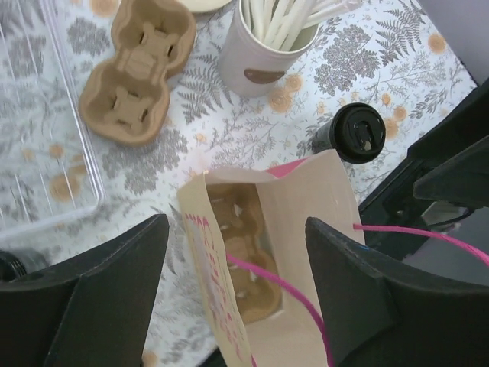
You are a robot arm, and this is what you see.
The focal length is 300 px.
Euclidean distance, fingertips → the takeout coffee cup at (252, 66)?
[a] 309 mm [b] 615 mm
[a]
teleop check: sideways distance from claw to the brown moulded carrier at (124, 99)?
[a] 165 mm right [b] 165 mm left
[b]
Before grasping the black lid at (357, 130), does the gripper need to go left?
[a] No [b] Yes
[a]
how far till the fingertips are even with the brown moulded carrier at (124, 99)
[a] 1049 mm [b] 290 mm [c] 551 mm [d] 152 mm
[b]
